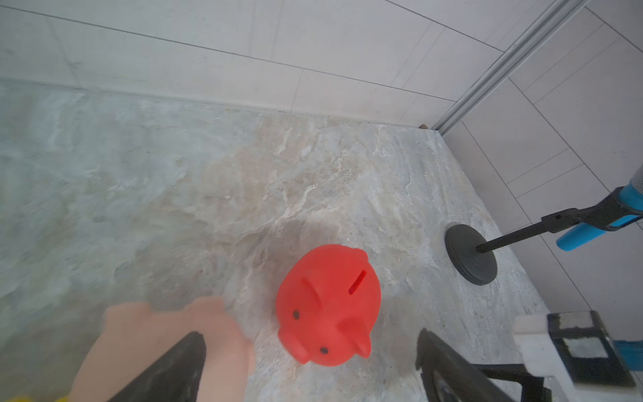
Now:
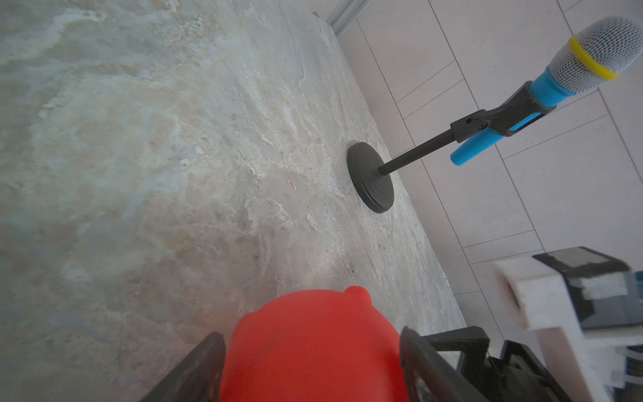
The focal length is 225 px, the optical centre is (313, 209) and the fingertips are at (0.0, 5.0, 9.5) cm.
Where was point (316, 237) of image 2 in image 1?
[412, 294]
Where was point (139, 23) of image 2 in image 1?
[327, 183]
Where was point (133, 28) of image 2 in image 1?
[325, 186]
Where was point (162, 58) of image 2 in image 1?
[335, 196]
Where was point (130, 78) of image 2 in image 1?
[324, 209]
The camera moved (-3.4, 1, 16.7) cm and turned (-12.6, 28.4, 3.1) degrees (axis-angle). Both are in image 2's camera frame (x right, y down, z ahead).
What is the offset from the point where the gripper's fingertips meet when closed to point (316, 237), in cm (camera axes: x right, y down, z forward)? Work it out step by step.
Match in image 1: (412, 294)
Lens distortion: small
With the camera's turn undone = (412, 294) rotated by (12.6, -28.4, -3.1) degrees = (295, 234)
Parallax in x = 295 - 316 = -21 px
Pixels from centre = 295 - 313 = -18 px
Depth = (focal length * move right - pixels from centre * move ahead) / parallax = (225 * (-3.4) - (-18) * 16.7) / (-21) = (-765 - (-300.6)) / (-21) = -464.4 / (-21) = 22.1 cm
Right of the camera ~ 0.4 cm
Down from the camera ~ 2.6 cm
From the fingertips = (right, down, depth) - fingertips = (0.4, 2.6, 22.1) - (0.0, 5.0, 9.5) = (0.4, -2.4, 12.6) cm
Between the fingers? no
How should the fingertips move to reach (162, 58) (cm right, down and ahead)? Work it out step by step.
Match in image 1: (335, 196)
Lens distortion: small, but non-square pixels can throw off triangulation
Depth ~ 16.9 cm
Right of the camera ~ -11.3 cm
Down from the camera ~ -10.6 cm
From the fingertips = (right, down, depth) - fingertips = (-11.3, -10.6, 16.9) - (0.0, 5.0, 9.5) = (-11.3, -15.6, 7.4) cm
Between the fingers? no
